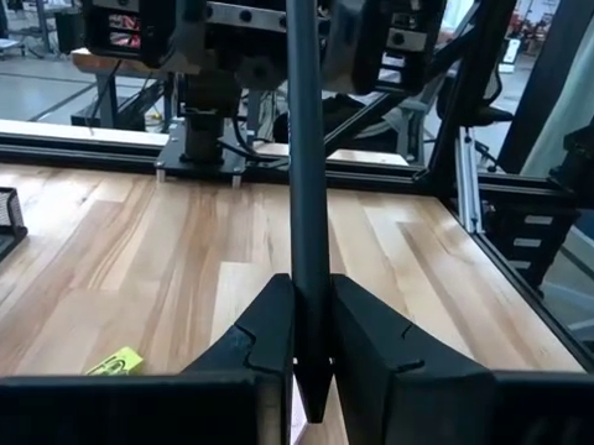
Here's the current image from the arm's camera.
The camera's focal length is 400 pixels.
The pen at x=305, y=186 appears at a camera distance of 10 cm.
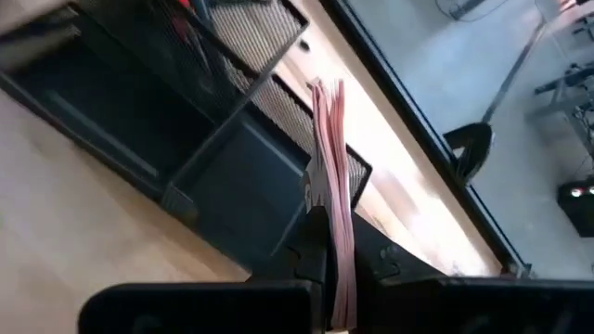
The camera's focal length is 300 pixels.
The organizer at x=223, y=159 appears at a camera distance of 22 cm.
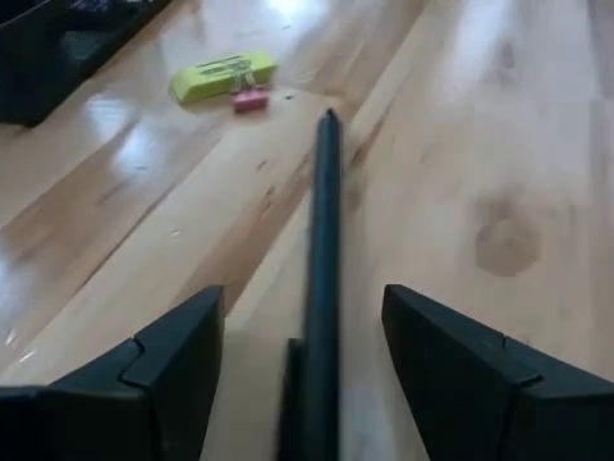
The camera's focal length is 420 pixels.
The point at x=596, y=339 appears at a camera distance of 11 cm.
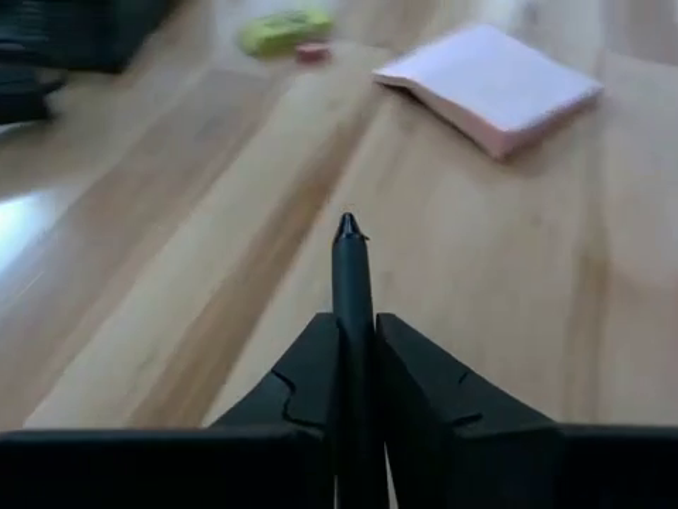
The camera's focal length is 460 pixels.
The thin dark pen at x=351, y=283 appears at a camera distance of 11 cm.
